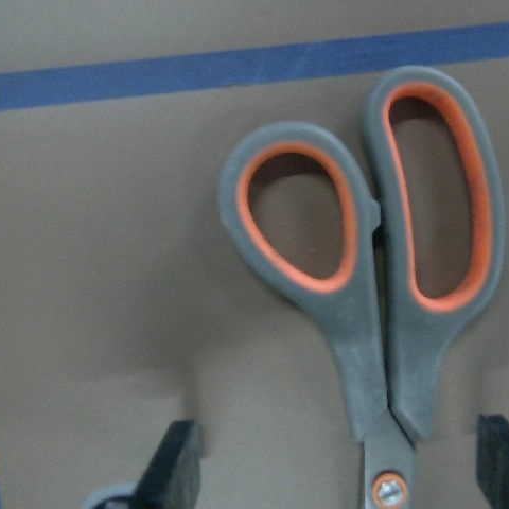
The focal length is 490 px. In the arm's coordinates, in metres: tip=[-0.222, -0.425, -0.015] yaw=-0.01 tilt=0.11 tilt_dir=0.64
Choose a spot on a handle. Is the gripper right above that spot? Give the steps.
Handle: pixel (424, 323)
Going straight down, the gripper lands at: (335, 433)
Gap right in the picture ≈ 0.025 m
Gap up in the picture ≈ 0.038 m
Picture right, in the arm's axes = (cos(yaw), sin(yaw)) = (cos(-0.01), sin(-0.01)) = (1.000, -0.010)
Picture up, in the arm's axes = (-sin(yaw), cos(yaw)) = (0.010, 1.000)
Move = gap right × picture right + gap up × picture up = 0.025 × (1.000, -0.010) + 0.038 × (0.010, 1.000) = (0.025, 0.038) m
Target = tip + move = (-0.222, -0.425) + (0.025, 0.038) = (-0.197, -0.387) m
Length of the move = √(0.025² + 0.038²) = 0.045 m
Lined up (within 0.02 m)? 0.045 ≥ 0.02, so no
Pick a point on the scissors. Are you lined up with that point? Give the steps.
Scissors: pixel (388, 371)
Going straight down, the gripper lands at: (335, 433)
Gap right in the picture ≈ 0.015 m
Gap up in the picture ≈ 0.023 m
Picture right, in the arm's axes = (cos(yaw), sin(yaw)) = (cos(-0.01), sin(-0.01)) = (1.000, -0.010)
Picture up, in the arm's axes = (-sin(yaw), cos(yaw)) = (0.010, 1.000)
Move = gap right × picture right + gap up × picture up = 0.015 × (1.000, -0.010) + 0.023 × (0.010, 1.000) = (0.015, 0.023) m
Target = tip + move = (-0.222, -0.425) + (0.015, 0.023) = (-0.207, -0.402) m
Length of the move = √(0.015² + 0.023²) = 0.027 m
Lined up (within 0.02 m)? 0.027 ≥ 0.02, so no
